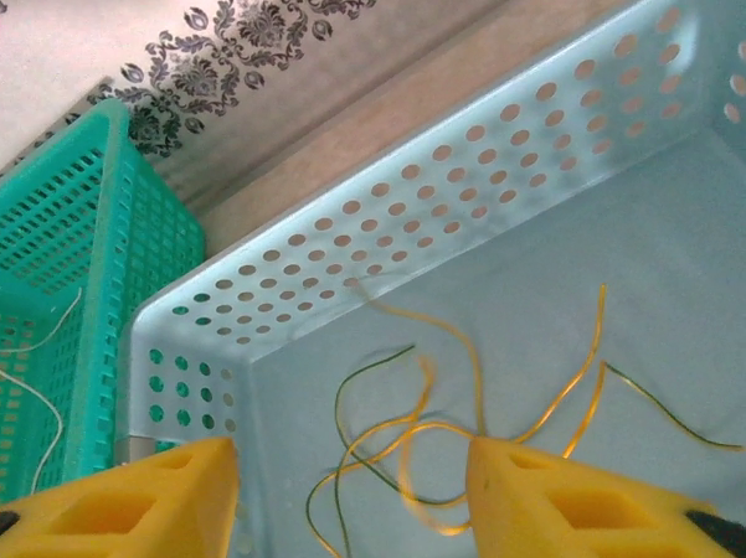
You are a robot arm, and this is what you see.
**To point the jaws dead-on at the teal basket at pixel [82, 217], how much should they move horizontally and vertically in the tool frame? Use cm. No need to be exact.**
left 20 and down 5

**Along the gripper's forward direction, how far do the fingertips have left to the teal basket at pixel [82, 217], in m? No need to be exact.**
0.29

